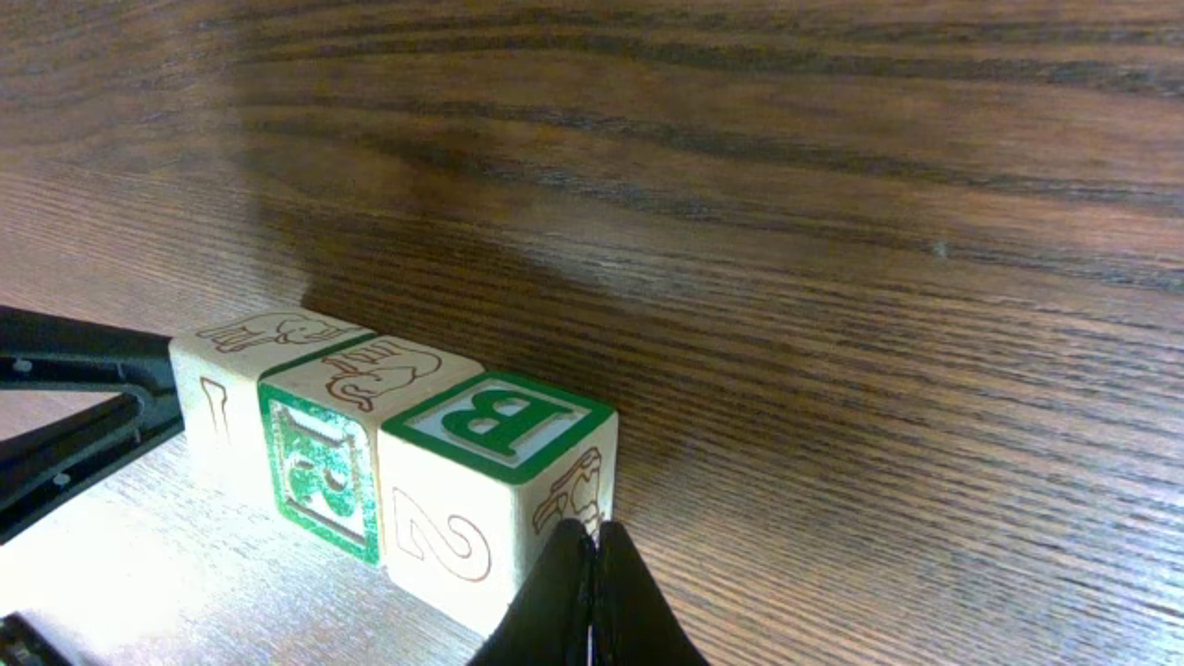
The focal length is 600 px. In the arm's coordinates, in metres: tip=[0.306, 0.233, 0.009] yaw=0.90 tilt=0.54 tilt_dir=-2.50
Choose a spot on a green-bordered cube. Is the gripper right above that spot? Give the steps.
Green-bordered cube: pixel (500, 452)
Spot straight below the gripper: (637, 495)
Gap right in the image ≈ -0.011 m
Gap up in the image ≈ 0.017 m
Image right, in the arm's axes = (cos(yaw), sin(yaw)) = (cos(0.90), sin(0.90)) = (0.622, 0.783)
Image up, in the arm's axes = (-sin(yaw), cos(yaw)) = (-0.783, 0.622)
Move = gap right · image right + gap up · image up = -0.011 · (0.622, 0.783) + 0.017 · (-0.783, 0.622) = (-0.020, 0.002) m
Goal = tip + move = (0.306, 0.233) + (-0.020, 0.002) = (0.286, 0.235) m
Length of the move = √((-0.020)² + 0.002²) = 0.02010 m
Lined up (within 0.02 m)? 0.02010 ≥ 0.02, so no
